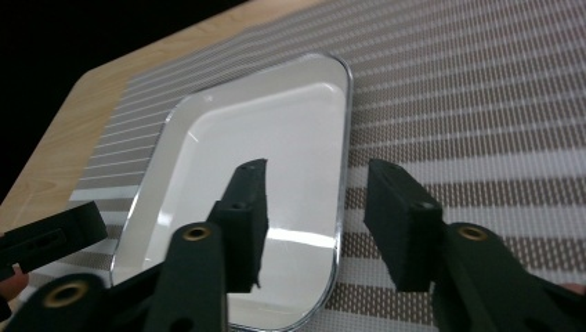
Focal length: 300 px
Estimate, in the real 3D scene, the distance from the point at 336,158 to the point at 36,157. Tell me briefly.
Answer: The distance of the point at 336,158 from the point at 36,157 is about 44.6 cm.
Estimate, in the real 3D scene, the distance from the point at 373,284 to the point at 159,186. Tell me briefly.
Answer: The distance of the point at 373,284 from the point at 159,186 is about 16.9 cm.
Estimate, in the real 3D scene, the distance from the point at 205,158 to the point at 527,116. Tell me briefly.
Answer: The distance of the point at 205,158 from the point at 527,116 is about 18.5 cm.
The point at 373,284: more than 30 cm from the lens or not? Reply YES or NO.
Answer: NO
